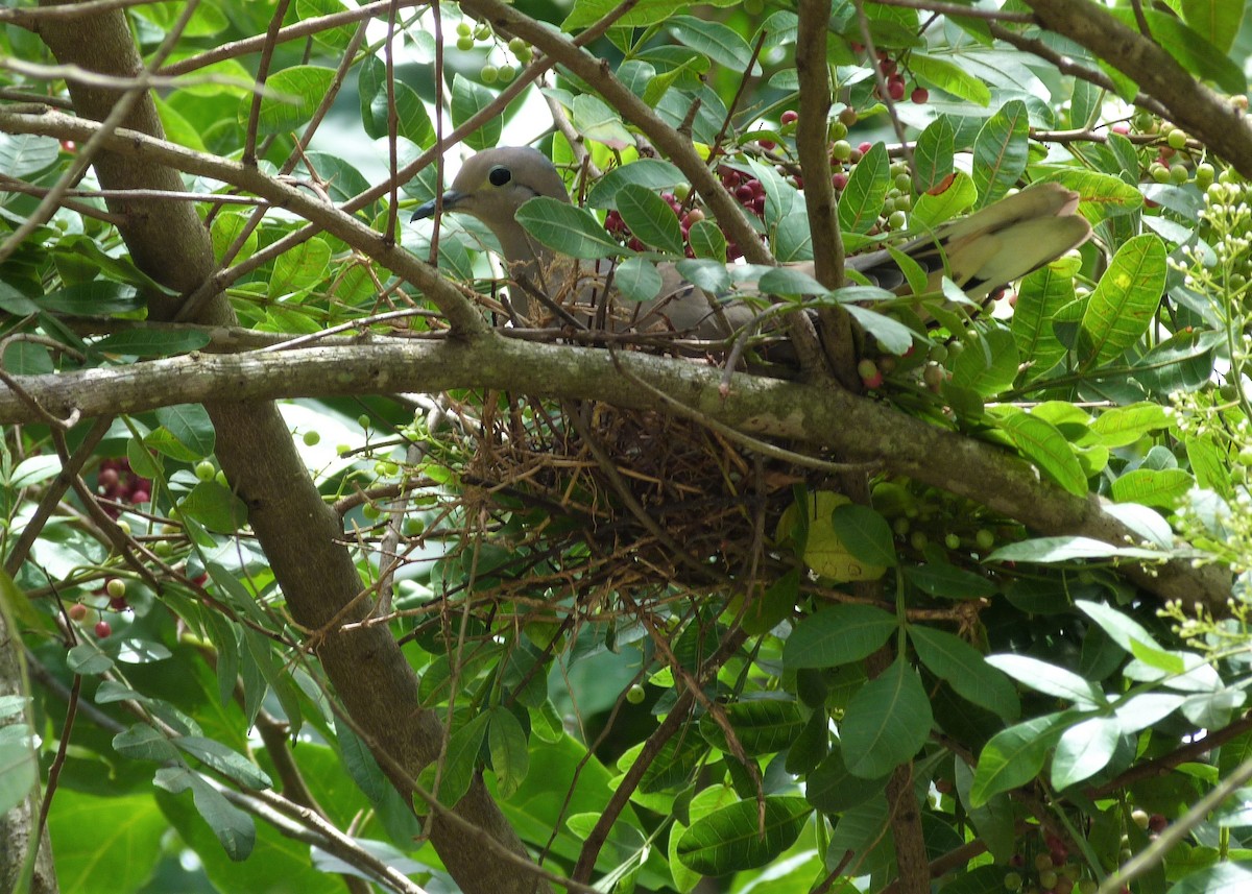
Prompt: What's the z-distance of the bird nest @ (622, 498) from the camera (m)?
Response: 0.736 metres.

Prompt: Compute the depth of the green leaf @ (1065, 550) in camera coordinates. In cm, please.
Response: 65.0 centimetres.

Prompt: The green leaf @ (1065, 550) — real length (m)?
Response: 0.057 metres.

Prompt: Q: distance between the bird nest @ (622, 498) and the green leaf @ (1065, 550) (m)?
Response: 0.168 metres.

